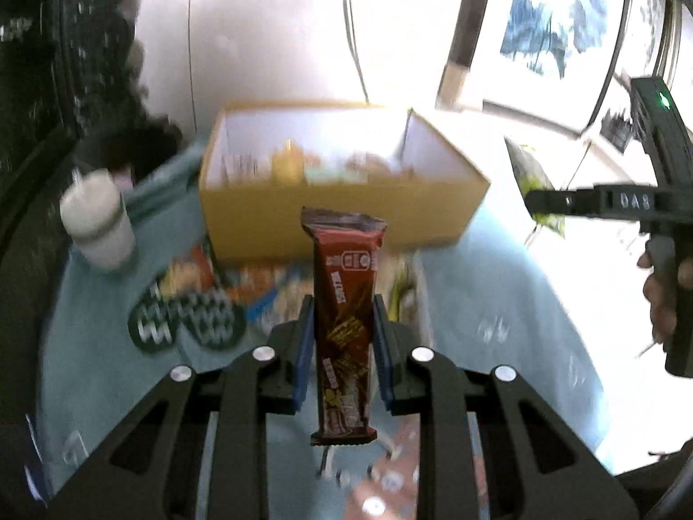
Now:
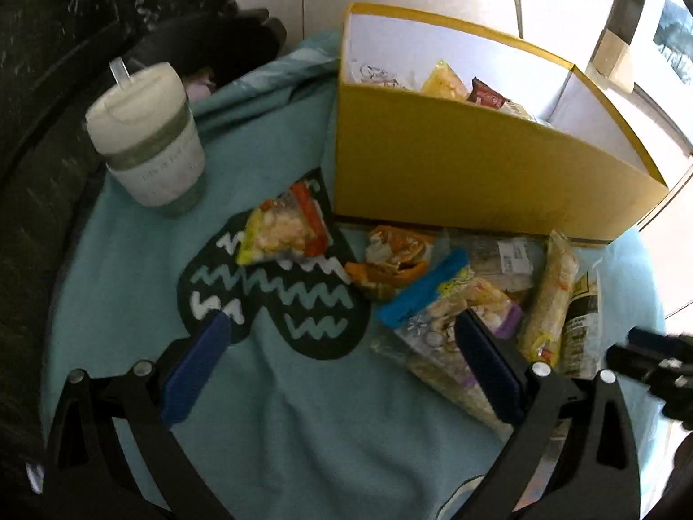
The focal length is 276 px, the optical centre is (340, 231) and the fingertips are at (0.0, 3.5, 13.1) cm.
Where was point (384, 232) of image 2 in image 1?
[249, 268]
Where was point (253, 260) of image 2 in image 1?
[171, 297]
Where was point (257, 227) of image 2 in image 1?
[171, 276]
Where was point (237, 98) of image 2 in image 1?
[151, 191]
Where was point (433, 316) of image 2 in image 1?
[277, 312]
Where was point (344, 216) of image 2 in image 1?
[224, 260]
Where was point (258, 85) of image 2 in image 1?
[164, 180]
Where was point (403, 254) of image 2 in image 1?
[258, 279]
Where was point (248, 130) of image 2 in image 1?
[161, 213]
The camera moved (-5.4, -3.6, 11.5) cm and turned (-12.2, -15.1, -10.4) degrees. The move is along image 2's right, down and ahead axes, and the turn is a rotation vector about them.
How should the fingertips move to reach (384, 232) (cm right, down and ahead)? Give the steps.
In image 1: (249, 268)
Lens distortion: too large to triangulate
Depth by eye ~ 19.5 cm
Right of the camera = (x - centre x) * depth / focal length = (384 - 340) * 19.5 / 276 = 3.1 cm
Down from the camera = (y - centre y) * depth / focal length = (232 - 231) * 19.5 / 276 = 0.1 cm
From the fingertips = (right, down, depth) - fingertips = (3.1, 0.1, 19.5) - (0.0, 3.5, 13.1) = (3.1, -3.4, 6.4) cm
Between the fingers? no
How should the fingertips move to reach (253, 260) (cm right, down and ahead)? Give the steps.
In image 1: (171, 297)
Lens distortion: too large to triangulate
Depth by eye ~ 17.1 cm
Right of the camera ~ -5.7 cm
Down from the camera ~ 1.9 cm
From the fingertips = (right, down, depth) - fingertips = (-5.7, 1.9, 17.1) - (0.0, 3.5, 13.1) = (-5.7, -1.6, 4.0) cm
Between the fingers? no
